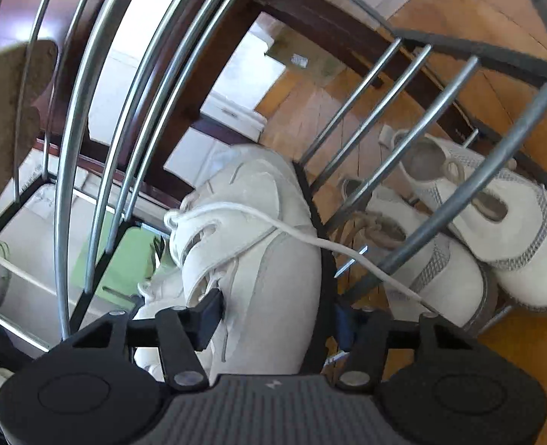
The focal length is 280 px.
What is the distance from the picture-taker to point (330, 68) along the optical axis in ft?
3.121

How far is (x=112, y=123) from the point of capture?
122.6cm

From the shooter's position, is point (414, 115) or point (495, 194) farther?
point (414, 115)

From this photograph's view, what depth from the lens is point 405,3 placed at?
0.718 metres

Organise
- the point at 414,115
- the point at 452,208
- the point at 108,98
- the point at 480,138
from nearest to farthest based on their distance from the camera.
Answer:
the point at 452,208 → the point at 480,138 → the point at 414,115 → the point at 108,98

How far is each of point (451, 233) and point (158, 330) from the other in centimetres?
24.7

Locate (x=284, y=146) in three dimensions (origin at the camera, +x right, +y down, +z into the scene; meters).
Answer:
(0.045, -0.317, 1.173)

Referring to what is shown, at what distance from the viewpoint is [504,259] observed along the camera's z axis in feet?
0.592

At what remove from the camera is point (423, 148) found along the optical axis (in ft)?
0.914

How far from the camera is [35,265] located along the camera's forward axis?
2.774 feet

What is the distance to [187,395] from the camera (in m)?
0.051

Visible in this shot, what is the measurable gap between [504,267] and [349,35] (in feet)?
0.978

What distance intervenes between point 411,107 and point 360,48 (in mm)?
289

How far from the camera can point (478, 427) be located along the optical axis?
0.109ft

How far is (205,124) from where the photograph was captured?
2.362 feet

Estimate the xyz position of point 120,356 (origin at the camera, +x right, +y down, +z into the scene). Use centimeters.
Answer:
(-3.9, 3.4, 6.0)

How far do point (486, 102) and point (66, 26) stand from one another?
59.8 cm

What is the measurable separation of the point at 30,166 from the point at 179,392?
1.468 m

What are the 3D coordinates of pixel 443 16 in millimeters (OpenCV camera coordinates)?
(453, -552, 512)

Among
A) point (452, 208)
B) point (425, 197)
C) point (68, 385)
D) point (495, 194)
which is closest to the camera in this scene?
point (68, 385)

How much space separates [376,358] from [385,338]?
0.034 ft

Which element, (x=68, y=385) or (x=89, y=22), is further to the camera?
(x=89, y=22)

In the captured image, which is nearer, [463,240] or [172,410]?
[172,410]
